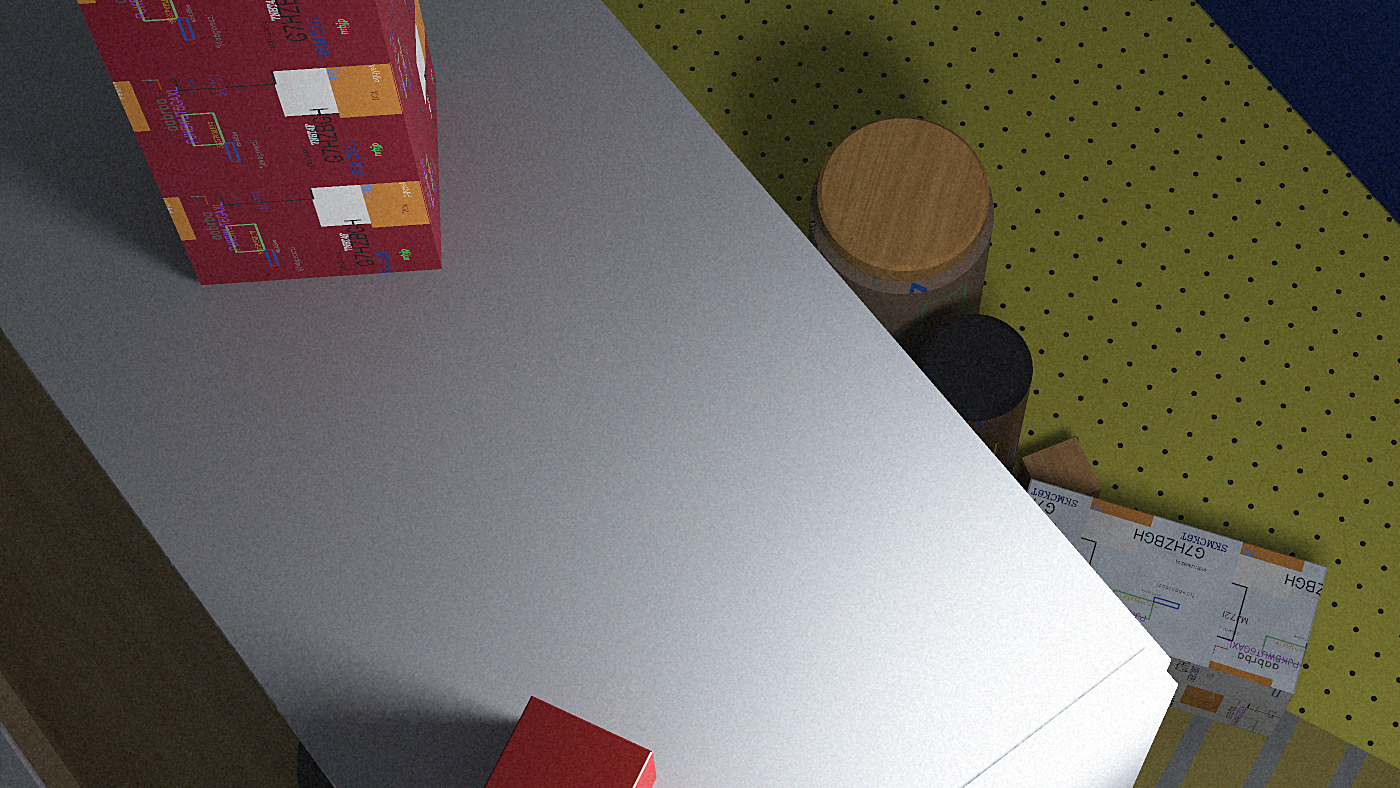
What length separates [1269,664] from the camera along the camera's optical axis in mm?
1324

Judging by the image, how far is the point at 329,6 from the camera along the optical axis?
0.739m

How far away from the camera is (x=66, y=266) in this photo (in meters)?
0.892

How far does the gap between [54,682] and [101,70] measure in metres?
0.200

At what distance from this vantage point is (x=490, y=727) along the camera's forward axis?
2.731 feet

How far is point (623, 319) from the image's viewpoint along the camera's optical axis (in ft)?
2.888

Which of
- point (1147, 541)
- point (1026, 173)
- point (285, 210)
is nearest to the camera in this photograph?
point (285, 210)

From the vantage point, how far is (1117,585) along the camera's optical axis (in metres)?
1.340

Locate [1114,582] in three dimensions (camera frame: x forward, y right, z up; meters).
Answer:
(1.340, 0.191, -0.087)

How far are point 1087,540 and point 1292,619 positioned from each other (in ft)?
0.327

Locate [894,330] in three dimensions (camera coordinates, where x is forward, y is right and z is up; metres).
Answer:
(1.375, 0.092, 0.030)

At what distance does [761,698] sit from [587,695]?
50 millimetres

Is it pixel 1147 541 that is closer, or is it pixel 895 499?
pixel 895 499

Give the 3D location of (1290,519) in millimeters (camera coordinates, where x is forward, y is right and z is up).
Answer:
(1430, 290, -62)

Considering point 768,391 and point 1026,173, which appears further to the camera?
point 1026,173

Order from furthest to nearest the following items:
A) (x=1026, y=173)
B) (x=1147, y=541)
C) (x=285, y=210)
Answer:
(x=1026, y=173) > (x=1147, y=541) > (x=285, y=210)

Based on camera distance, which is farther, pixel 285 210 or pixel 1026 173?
pixel 1026 173

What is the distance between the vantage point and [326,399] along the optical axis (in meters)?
0.873

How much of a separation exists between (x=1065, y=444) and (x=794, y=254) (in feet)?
1.819

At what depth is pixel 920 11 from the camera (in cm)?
154.4

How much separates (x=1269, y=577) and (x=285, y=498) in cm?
61.7

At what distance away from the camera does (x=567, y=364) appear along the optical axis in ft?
2.871

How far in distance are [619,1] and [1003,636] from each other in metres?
0.775
